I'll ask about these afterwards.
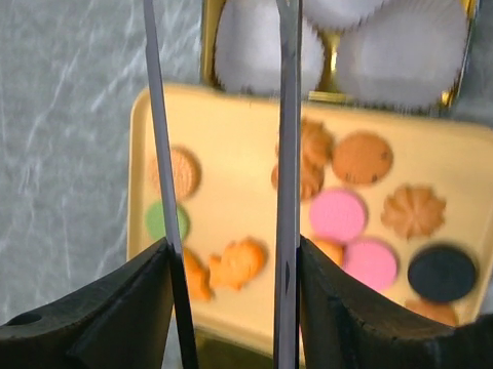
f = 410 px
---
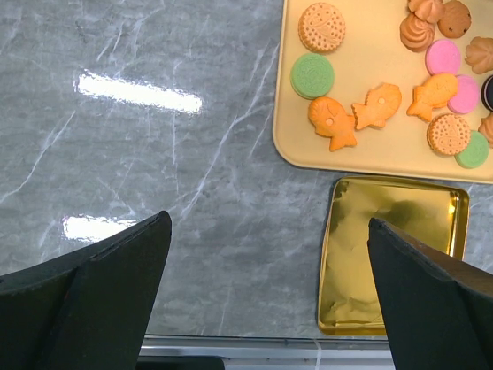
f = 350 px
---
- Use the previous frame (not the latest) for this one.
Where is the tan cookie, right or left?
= right
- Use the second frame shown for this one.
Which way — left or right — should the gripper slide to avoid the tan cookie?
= left
